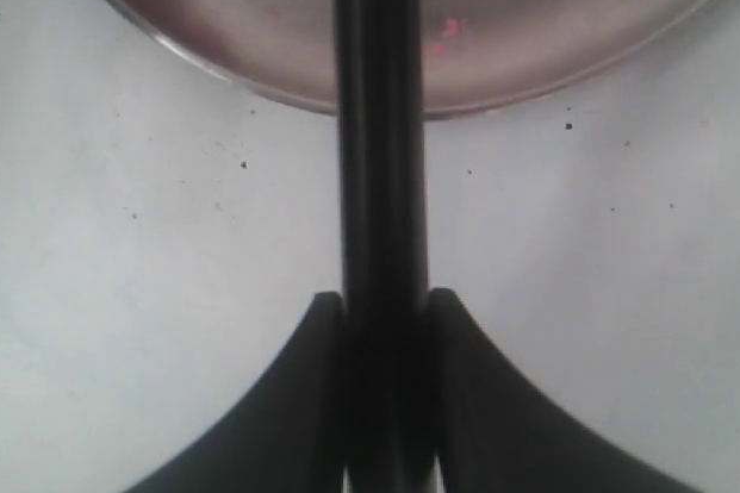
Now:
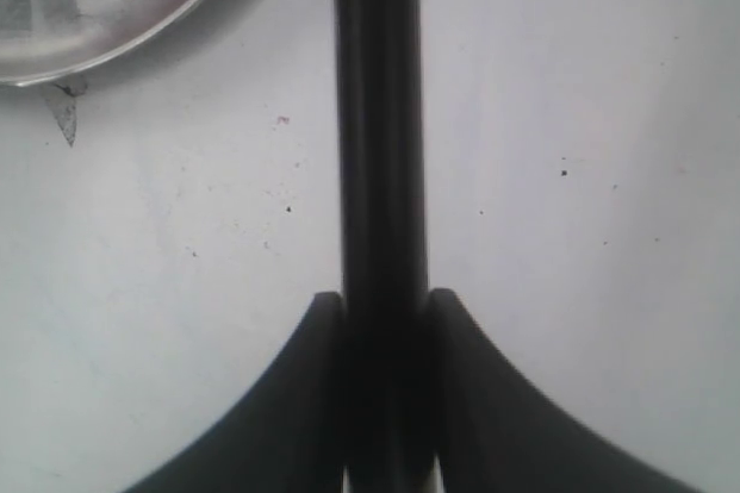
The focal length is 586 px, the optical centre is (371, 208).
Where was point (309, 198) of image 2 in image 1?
[267, 152]
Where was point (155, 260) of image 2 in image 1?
[88, 220]
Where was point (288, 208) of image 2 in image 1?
[243, 164]
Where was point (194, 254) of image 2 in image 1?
[134, 215]
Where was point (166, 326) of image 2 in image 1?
[103, 297]
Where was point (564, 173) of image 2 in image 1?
[567, 125]
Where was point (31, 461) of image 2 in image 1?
out of view
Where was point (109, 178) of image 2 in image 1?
[30, 123]
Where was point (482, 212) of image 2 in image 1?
[469, 173]
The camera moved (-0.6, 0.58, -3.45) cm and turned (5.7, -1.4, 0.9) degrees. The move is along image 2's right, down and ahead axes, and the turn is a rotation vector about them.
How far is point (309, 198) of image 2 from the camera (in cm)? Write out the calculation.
Same point in image 1: (267, 152)
Lens distortion: small
With the camera's turn undone = (267, 152) rotated by (-5.7, 1.4, -0.9) degrees = (282, 212)
Disparity in x = 282 - 309 = -27 px
Pixels from centre = 282 - 371 = -89 px
Depth = (focal length * move right - pixels from centre * move ahead) / disparity = (586 * (-0.6) - (-89) * (-3.45)) / (-27) = (-351.6 - 307.05) / (-27) = -658.65 / (-27) = 24.4 cm
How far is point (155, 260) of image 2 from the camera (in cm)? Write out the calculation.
Same point in image 1: (88, 220)
Lens distortion: small
With the camera's turn undone = (88, 220) rotated by (-5.7, 1.4, -0.9) degrees = (104, 282)
Disparity in x = 104 - 155 = -51 px
Pixels from centre = 104 - 371 = -267 px
Depth = (focal length * move right - pixels from centre * move ahead) / disparity = (586 * (-0.6) - (-267) * (-3.45)) / (-51) = (-351.6 - 921.15) / (-51) = -1272.75 / (-51) = 25.0 cm
